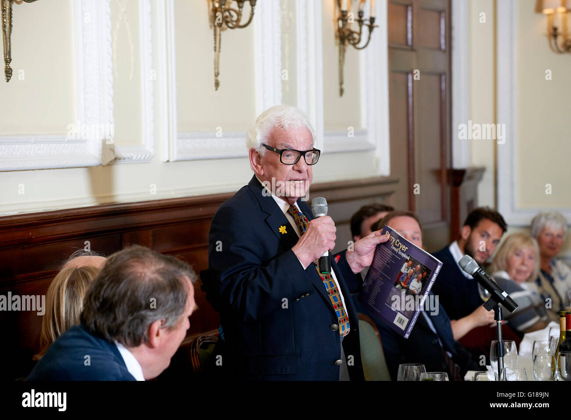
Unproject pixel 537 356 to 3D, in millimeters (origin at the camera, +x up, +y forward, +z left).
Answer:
(-567, 2510, -973)

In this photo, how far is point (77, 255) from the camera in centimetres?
251

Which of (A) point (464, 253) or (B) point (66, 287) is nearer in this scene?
(B) point (66, 287)

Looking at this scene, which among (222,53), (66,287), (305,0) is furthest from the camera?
(305,0)

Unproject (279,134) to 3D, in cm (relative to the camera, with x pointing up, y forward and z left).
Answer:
(25, 217, 2)

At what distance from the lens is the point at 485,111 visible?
6348 millimetres

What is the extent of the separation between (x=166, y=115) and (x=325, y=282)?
145cm

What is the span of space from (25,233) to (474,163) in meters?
4.99

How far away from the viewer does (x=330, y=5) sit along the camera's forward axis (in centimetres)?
450

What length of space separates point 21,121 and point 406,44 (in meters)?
3.84

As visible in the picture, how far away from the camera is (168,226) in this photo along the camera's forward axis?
3.20 metres

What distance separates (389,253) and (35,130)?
4.84 ft

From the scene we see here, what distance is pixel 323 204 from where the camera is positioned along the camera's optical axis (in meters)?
2.23

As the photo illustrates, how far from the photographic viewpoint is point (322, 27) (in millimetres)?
4434

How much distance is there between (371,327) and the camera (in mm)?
2848

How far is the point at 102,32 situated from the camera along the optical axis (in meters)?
2.84

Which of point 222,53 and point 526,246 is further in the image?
point 526,246

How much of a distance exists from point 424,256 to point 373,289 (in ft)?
0.94

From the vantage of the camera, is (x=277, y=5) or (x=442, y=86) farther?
(x=442, y=86)

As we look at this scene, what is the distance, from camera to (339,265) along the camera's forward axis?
2404mm

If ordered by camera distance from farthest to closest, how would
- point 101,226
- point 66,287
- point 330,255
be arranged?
1. point 101,226
2. point 330,255
3. point 66,287

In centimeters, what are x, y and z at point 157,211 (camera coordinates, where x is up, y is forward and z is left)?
(-1, 310, 61)
